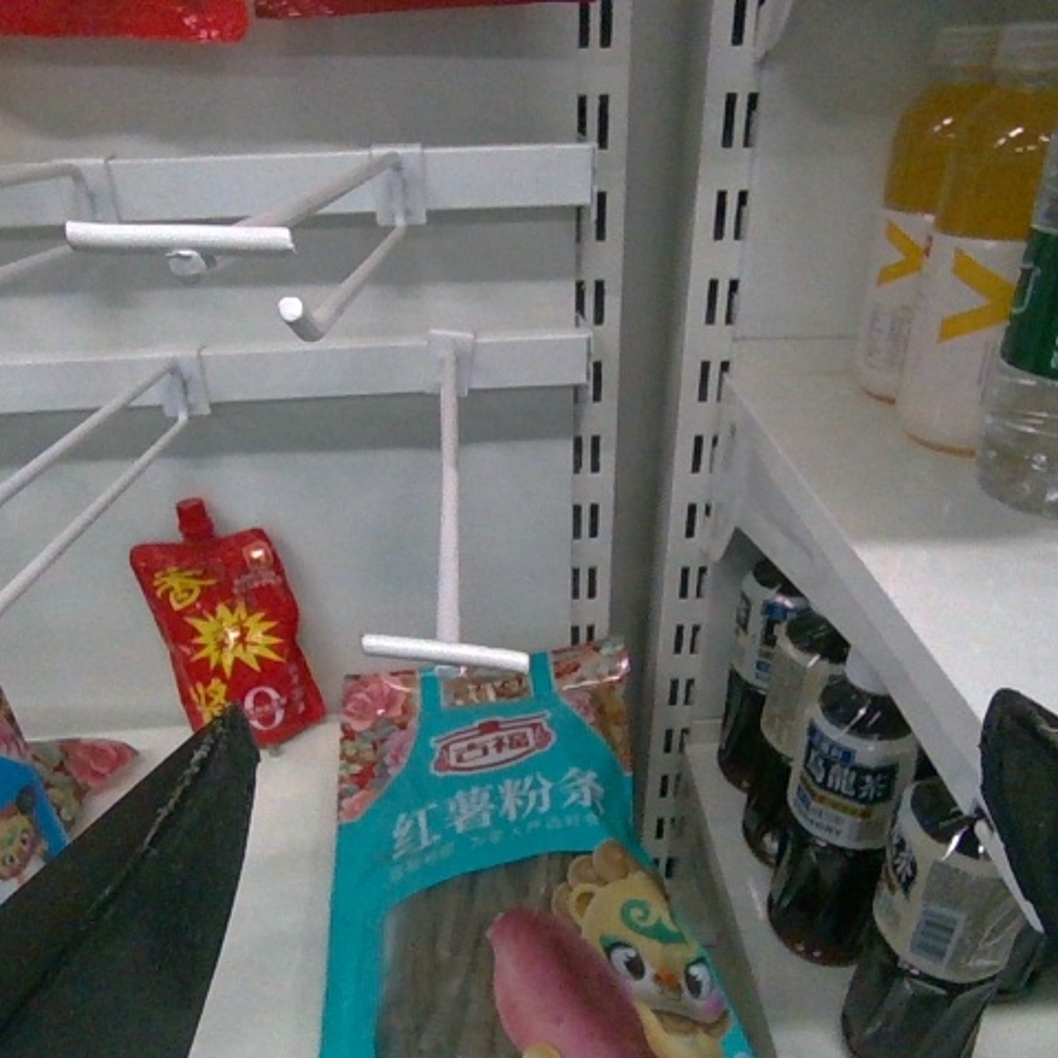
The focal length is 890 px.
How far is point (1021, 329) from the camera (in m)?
0.355
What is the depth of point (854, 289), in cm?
51.9
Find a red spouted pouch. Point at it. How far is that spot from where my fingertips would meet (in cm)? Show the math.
Where the fingertips would meet: pixel (613, 751), depth: about 10.0 cm
Red spouted pouch: pixel (217, 594), depth: about 55.7 cm
Forward = object depth - fingertip depth = 55.7 - 10.0 = 45.7 cm
Right of the fingertips: about -20.9 cm
Down from the fingertips: about 0.5 cm
Straight-line distance = sqrt(forward^2 + right^2 + down^2) = sqrt(45.7^2 + (-20.9)^2 + 0.5^2) = 50.3 cm
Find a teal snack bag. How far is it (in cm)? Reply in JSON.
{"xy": [505, 926], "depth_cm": 41.9}
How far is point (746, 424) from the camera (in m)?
0.495
